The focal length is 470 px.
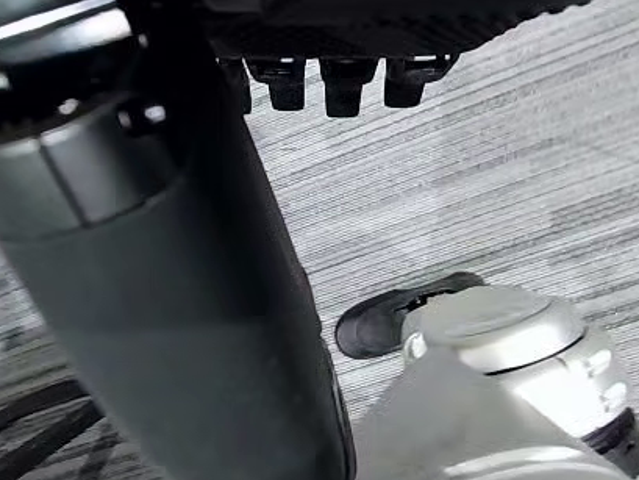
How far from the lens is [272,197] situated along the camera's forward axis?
2.83 inches

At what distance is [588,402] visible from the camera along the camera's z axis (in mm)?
263

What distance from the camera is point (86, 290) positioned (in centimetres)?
5.5

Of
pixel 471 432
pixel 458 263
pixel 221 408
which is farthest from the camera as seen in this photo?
pixel 458 263

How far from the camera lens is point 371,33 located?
7.4cm

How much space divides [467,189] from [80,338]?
1.942 feet

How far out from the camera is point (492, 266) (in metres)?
0.604

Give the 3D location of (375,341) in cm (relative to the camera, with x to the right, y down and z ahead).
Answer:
(7.0, 12.7, 60.7)

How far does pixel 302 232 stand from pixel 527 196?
29.1cm

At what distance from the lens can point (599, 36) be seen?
1.864 feet

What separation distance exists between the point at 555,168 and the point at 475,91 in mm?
137

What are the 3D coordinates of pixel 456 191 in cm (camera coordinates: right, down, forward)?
(17.6, -6.3, 60.6)

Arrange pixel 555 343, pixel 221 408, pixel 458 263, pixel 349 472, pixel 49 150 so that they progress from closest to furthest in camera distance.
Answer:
pixel 49 150 → pixel 221 408 → pixel 349 472 → pixel 555 343 → pixel 458 263

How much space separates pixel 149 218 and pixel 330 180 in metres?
0.584

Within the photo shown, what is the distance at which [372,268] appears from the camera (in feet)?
2.057

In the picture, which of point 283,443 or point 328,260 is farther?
point 328,260

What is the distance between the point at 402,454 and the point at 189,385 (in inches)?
5.88

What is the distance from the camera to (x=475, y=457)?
0.176 meters

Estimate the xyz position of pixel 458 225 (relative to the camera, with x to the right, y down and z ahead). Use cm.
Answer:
(17.7, -1.9, 60.8)

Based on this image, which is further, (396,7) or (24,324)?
(24,324)

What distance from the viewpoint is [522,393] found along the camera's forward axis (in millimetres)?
254

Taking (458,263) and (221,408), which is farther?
(458,263)

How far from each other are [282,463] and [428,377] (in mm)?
174
